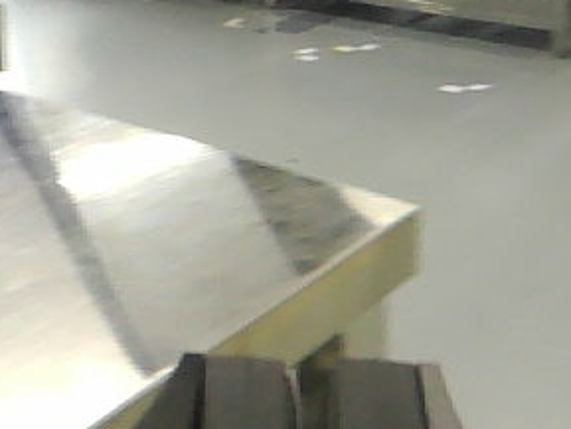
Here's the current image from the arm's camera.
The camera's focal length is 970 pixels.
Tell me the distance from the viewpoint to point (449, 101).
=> 264.0 centimetres, roughly.
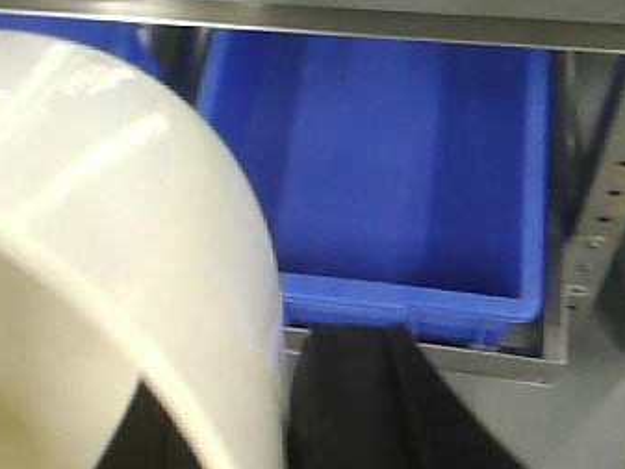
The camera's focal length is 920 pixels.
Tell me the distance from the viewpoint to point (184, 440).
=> 8.7 centimetres, roughly.
